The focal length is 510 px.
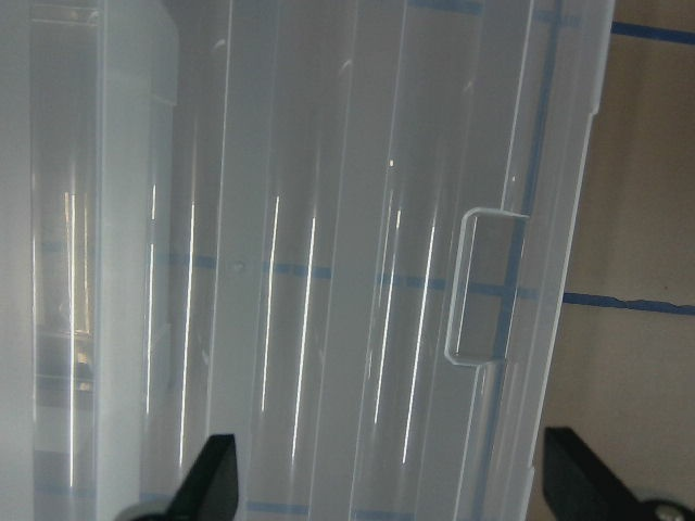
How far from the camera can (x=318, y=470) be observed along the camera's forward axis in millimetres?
488

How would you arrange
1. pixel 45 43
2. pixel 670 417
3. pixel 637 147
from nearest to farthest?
pixel 45 43
pixel 637 147
pixel 670 417

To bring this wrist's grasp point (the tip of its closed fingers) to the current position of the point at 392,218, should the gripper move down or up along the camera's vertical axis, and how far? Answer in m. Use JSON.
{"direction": "up", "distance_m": 0.095}

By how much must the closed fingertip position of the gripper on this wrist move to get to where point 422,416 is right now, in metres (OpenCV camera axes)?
(0.058, 0.091, 0.322)

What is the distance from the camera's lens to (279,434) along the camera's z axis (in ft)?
1.576

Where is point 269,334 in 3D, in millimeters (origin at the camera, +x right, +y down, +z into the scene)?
(-73, 68, 463)

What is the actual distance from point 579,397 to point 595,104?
1.100ft

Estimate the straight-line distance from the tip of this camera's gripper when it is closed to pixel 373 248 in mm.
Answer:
300

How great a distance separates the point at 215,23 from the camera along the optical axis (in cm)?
41.5

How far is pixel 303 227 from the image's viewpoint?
1.466 feet

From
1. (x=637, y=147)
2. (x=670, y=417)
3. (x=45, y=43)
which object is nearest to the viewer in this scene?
(x=45, y=43)

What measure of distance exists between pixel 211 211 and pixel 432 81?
22.1 centimetres

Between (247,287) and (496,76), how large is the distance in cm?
28.4

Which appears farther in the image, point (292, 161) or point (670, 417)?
point (670, 417)

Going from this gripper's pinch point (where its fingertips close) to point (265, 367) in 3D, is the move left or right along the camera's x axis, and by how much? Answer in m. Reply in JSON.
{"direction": "left", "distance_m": 0.090}

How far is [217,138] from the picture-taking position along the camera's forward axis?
43.1cm

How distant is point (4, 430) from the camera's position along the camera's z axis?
468mm

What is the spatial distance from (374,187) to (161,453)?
32.0cm

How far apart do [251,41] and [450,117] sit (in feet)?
0.586

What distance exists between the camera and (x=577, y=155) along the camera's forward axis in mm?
246

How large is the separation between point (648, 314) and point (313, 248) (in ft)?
1.049

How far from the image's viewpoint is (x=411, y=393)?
478 mm

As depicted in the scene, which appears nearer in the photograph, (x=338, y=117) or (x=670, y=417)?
(x=338, y=117)

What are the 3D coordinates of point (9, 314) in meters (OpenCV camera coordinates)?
(-0.305, 0.048, 0.450)

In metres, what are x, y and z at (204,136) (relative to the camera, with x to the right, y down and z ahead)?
(-0.123, -0.106, 0.430)

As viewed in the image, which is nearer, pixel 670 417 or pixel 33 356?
pixel 33 356

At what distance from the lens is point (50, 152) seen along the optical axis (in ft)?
1.405
